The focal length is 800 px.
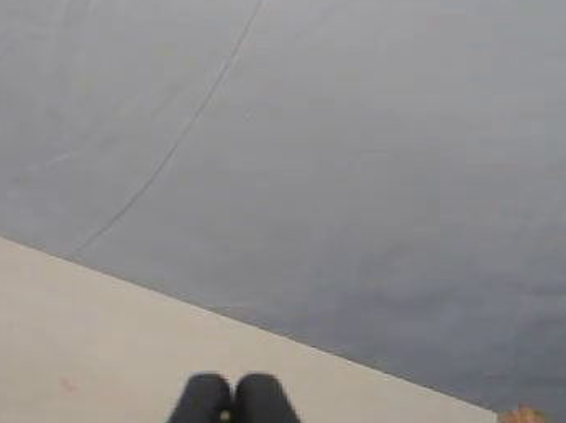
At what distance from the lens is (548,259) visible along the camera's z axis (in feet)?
3.045

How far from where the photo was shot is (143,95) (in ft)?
2.744

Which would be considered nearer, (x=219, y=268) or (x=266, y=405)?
(x=266, y=405)

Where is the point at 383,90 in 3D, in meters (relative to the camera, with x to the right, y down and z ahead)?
(0.105, -0.127, 0.864)

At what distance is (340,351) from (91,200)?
33.0 cm

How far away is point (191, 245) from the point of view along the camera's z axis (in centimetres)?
87.9

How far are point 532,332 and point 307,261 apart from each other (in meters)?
0.273

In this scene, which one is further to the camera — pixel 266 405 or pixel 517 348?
pixel 517 348

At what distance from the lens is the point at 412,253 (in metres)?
0.910

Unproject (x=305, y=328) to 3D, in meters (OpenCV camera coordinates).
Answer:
(0.026, 0.133, 0.919)

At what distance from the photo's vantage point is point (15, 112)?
2.693 ft

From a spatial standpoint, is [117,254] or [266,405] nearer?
[266,405]

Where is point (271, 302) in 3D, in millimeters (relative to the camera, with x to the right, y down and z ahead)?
(-13, 102, 906)

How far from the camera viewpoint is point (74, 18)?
811 millimetres

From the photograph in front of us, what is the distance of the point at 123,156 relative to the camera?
847mm

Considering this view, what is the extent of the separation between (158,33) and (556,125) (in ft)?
1.427

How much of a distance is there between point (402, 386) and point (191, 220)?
0.281m

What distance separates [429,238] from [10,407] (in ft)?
1.765

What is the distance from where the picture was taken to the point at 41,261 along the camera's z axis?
70.7 centimetres

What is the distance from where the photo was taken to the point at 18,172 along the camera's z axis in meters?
0.835

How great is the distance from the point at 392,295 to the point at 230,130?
26.3 centimetres
